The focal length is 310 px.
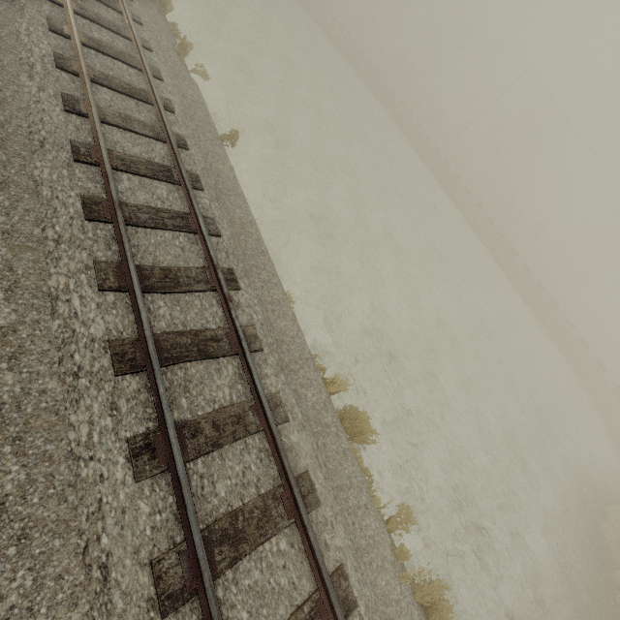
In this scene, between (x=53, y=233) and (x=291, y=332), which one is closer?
(x=53, y=233)

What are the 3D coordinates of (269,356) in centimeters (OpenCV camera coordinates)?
(-79, 92, 608)

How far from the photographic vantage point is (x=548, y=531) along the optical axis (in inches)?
410

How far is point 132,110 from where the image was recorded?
738 centimetres

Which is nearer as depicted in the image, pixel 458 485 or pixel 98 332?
pixel 98 332

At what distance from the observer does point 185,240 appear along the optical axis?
20.7 feet

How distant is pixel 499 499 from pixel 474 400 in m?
3.54

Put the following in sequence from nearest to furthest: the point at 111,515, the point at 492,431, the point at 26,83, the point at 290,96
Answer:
1. the point at 111,515
2. the point at 26,83
3. the point at 492,431
4. the point at 290,96

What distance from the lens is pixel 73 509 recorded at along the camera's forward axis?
3504mm

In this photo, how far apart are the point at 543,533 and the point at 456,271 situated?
14131 mm

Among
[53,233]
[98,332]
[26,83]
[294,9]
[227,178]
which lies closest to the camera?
[98,332]

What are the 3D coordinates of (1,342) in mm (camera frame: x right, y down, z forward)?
(-3855, 405, 3873)

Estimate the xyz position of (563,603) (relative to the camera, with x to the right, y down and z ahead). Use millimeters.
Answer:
(7259, 8397, 8883)

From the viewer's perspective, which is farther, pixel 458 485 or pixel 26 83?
pixel 458 485

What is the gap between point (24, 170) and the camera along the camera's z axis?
5188mm

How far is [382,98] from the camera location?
34.0m

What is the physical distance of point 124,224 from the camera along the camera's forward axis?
5367 millimetres

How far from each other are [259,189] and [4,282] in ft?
28.1
